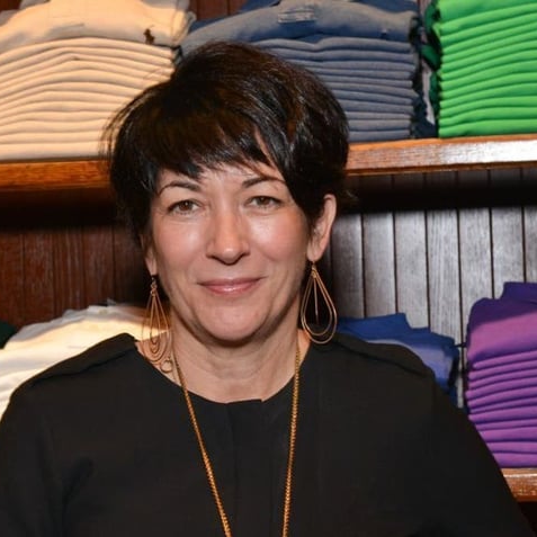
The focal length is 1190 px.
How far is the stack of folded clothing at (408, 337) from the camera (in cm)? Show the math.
Endpoints: (338, 319), (457, 392)
Physical span ≈ 20.6 cm
Span in the image = √((457 − 338)² + (392 − 319)²) = 140 px
Distance = focal length × physical span ÷ span in the image = 1190 × 20.6 ÷ 140 = 175.1 cm
